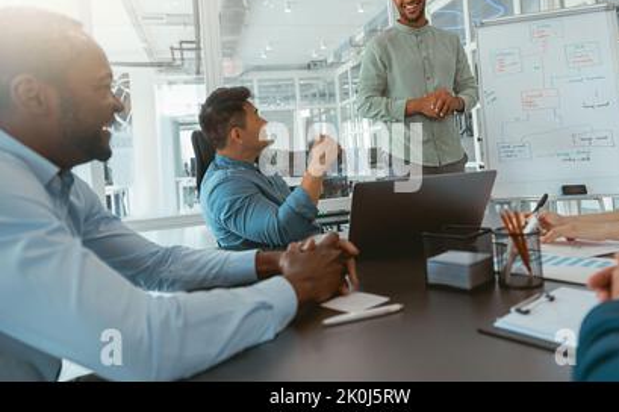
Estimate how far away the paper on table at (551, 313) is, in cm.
78.1
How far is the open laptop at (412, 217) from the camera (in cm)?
128.5
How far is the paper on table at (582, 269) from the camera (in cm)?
108.9
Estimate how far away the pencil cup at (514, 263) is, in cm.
101.3
